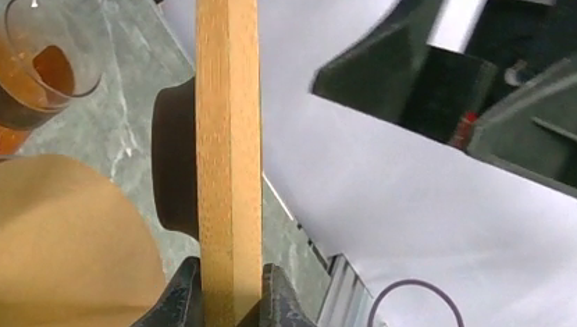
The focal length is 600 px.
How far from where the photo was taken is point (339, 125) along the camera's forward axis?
80.5cm

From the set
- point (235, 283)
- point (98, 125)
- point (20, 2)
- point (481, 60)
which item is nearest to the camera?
point (235, 283)

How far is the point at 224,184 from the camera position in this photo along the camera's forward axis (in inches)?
4.59

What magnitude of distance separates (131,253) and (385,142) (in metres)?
0.563

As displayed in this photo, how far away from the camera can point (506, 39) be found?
0.334 metres

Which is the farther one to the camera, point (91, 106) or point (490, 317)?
point (490, 317)

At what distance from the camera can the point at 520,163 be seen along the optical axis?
255 mm

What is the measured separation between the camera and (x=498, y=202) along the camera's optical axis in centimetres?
79.5

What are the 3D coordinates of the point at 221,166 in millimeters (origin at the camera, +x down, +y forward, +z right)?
(1, 117, -13)

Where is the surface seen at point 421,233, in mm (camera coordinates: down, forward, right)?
(99, 847, 187)

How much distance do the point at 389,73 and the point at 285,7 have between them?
449 millimetres

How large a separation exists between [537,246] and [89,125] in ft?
1.950

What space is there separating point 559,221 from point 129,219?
0.661 meters

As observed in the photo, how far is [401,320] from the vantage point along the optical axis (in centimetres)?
92.8

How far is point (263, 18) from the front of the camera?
2.515ft

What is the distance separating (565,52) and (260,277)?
0.238 metres

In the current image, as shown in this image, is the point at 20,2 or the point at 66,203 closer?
the point at 66,203

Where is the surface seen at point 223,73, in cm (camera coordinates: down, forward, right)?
(-1.7, 11.8, -1.3)

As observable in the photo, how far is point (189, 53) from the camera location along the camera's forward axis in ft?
2.519

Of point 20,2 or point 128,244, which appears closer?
point 128,244

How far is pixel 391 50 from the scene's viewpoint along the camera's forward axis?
326mm

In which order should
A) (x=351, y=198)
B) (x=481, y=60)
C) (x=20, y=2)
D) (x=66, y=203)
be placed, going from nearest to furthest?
1. (x=66, y=203)
2. (x=481, y=60)
3. (x=20, y=2)
4. (x=351, y=198)

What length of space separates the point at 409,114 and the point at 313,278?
0.491 metres
